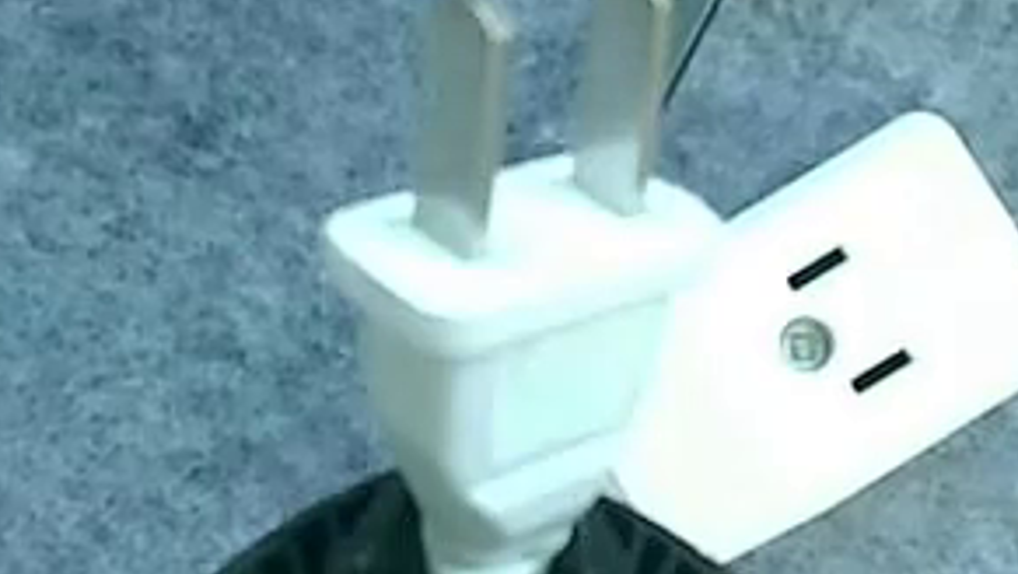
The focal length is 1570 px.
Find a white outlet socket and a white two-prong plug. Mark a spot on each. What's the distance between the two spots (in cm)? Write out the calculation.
White outlet socket: at (851, 334), depth ≈ 15.3 cm
White two-prong plug: at (512, 320), depth ≈ 9.8 cm
Gap across the image ≈ 3.0 cm
Depth gap = 15.3 - 9.8 = 5.5 cm
Distance = √(gap across the image² + depth gap²) = √(3.0² + 5.5²) = 6.3 cm
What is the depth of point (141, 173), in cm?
16.9
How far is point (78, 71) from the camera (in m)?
0.170
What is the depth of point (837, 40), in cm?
17.6
